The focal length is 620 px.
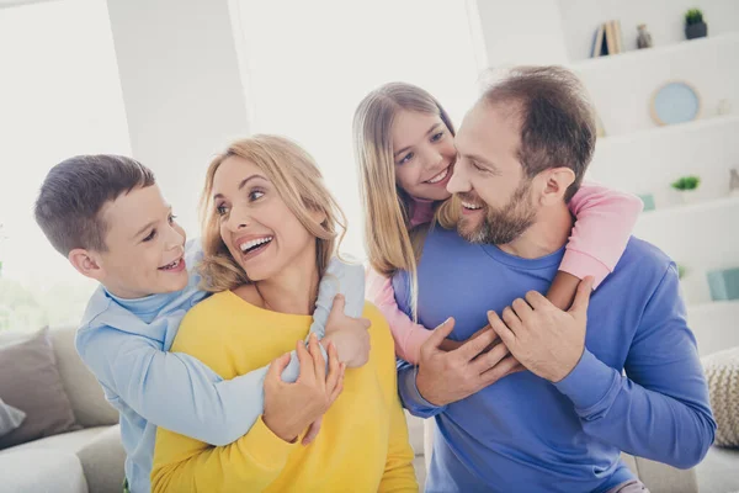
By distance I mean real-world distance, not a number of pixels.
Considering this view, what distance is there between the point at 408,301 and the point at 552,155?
472 millimetres

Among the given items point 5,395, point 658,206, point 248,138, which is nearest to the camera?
point 248,138

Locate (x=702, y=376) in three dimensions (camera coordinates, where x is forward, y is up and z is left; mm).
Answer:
(1284, -269, -690)

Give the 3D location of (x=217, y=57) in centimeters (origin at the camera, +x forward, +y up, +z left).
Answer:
(414, 126, 102)

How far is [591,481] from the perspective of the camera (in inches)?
52.6

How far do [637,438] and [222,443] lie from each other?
31.3 inches

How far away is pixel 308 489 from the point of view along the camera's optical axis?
1.15 meters

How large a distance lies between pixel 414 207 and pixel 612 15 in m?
3.25

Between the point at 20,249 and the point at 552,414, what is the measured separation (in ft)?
13.8

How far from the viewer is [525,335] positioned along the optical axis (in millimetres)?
1194

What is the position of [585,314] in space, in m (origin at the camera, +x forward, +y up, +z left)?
(1.22, -0.13, -0.43)

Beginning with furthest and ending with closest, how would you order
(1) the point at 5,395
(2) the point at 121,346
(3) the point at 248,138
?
(1) the point at 5,395 > (3) the point at 248,138 > (2) the point at 121,346

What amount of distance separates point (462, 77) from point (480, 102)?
3.20 meters

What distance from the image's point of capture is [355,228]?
4.54m

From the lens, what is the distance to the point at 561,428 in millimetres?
1352

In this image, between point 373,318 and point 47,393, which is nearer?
point 373,318

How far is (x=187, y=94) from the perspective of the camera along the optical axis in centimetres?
413

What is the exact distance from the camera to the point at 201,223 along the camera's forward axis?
1398 millimetres

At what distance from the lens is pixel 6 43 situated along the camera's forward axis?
14.9 feet

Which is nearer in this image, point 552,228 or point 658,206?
point 552,228

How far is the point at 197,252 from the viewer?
4.79 ft

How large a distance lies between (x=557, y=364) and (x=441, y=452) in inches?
18.6

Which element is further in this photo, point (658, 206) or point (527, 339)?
point (658, 206)
